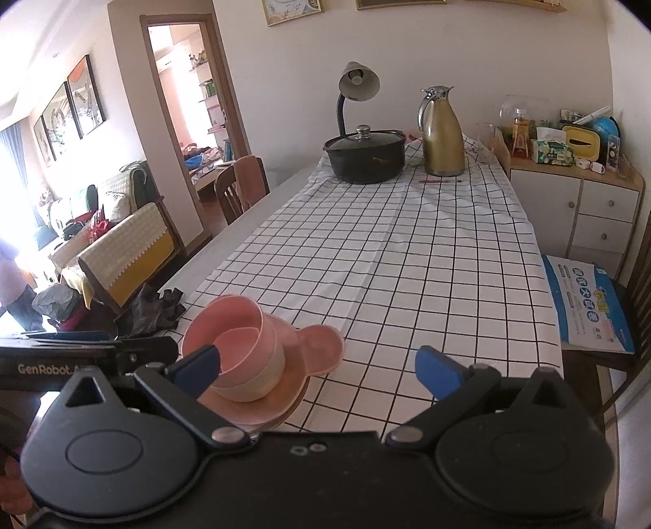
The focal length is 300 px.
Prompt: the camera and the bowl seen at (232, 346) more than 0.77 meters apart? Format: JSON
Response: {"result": false}

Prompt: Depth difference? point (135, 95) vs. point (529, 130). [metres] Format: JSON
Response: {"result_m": 0.890}

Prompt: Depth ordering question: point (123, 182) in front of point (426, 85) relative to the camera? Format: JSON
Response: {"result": false}

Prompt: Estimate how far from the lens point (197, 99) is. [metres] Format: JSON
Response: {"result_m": 3.048}

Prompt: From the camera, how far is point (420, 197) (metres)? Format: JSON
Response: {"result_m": 0.775}

